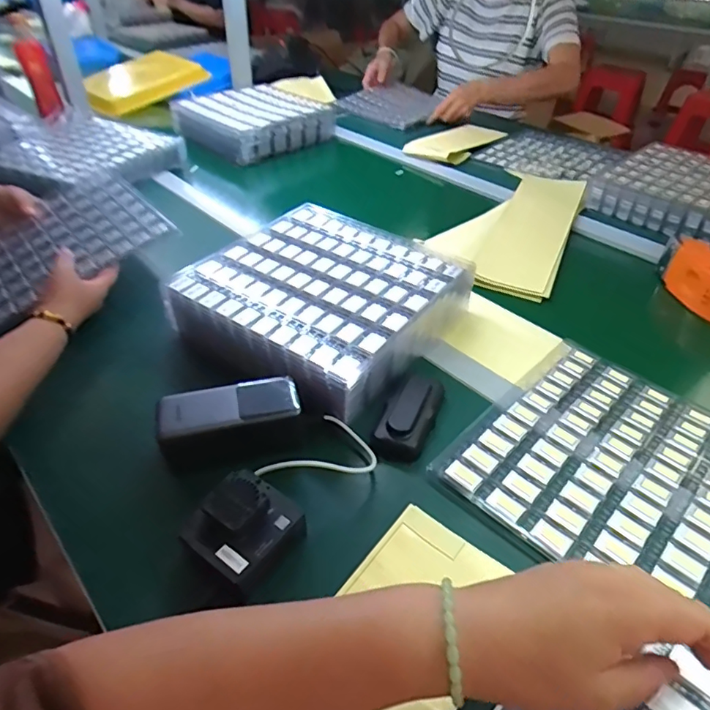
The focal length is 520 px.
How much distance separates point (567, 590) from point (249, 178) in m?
1.009

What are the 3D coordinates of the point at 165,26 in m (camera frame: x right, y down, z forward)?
(-0.778, -1.344, 2.109)

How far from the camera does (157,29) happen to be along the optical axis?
205.5cm

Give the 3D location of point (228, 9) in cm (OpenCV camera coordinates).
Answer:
(-31.3, -85.1, 126.8)

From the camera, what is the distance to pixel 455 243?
787 millimetres

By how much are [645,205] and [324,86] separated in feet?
2.884

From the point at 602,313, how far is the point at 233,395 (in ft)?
1.653

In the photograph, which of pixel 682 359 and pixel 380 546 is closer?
pixel 380 546

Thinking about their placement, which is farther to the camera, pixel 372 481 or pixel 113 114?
pixel 113 114

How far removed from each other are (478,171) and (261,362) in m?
0.738

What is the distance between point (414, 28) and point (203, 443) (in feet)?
4.739

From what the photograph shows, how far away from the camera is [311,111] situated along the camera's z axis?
1.110m

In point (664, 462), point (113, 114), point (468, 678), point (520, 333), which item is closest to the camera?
point (468, 678)

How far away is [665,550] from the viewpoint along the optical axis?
0.413m

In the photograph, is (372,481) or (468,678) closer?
(468,678)

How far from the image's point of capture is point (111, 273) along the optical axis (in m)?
0.649

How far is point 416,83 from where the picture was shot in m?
2.125

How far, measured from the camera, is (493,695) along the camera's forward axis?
0.243m

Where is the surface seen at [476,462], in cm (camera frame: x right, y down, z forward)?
(11.2, 10.0, 47.6)

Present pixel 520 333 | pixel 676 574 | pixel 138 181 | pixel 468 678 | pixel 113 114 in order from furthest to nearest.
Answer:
pixel 113 114, pixel 138 181, pixel 520 333, pixel 676 574, pixel 468 678

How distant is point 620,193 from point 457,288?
0.444 m

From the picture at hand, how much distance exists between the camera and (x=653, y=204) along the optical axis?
2.744 feet

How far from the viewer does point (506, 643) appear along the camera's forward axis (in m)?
0.248
